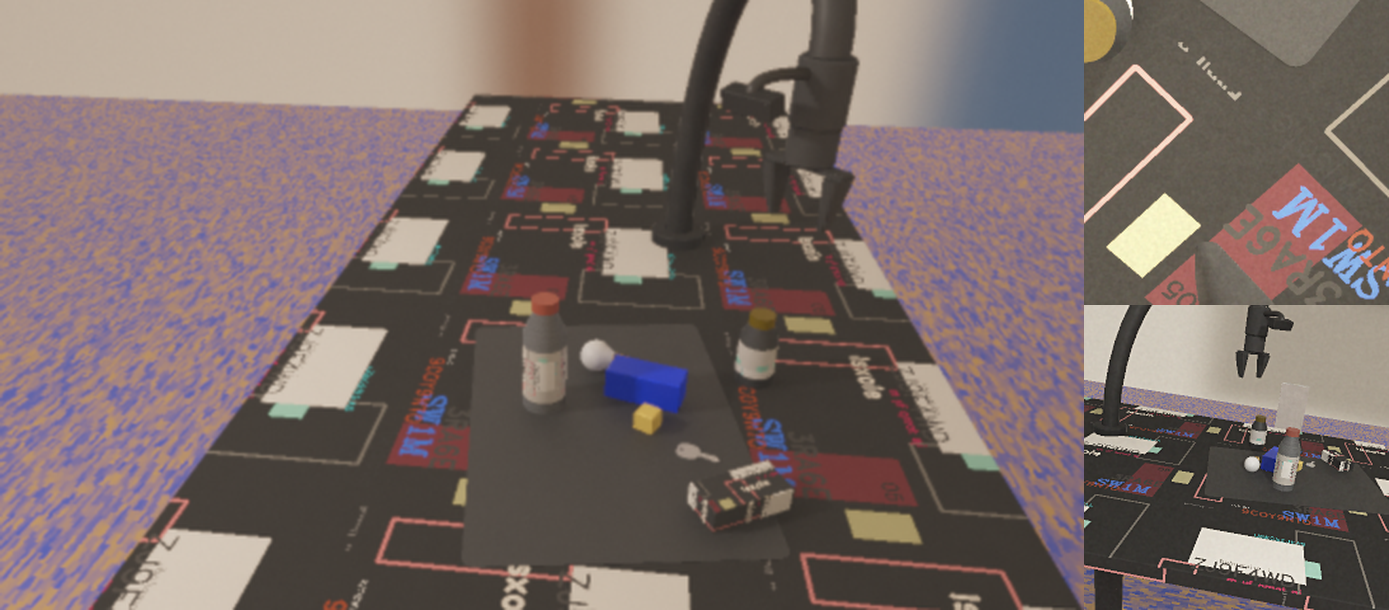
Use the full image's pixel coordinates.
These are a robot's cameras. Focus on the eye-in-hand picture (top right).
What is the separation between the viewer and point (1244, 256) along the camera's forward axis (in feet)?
1.313

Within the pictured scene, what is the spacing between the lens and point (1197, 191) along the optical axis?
1.221 feet

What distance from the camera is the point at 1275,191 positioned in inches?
15.10

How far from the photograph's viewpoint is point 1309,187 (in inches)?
15.23

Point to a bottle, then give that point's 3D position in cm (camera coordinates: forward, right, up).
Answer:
(1090,18), at (22.3, -6.8, 6.2)

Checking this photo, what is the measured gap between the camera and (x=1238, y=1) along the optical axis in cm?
32.4
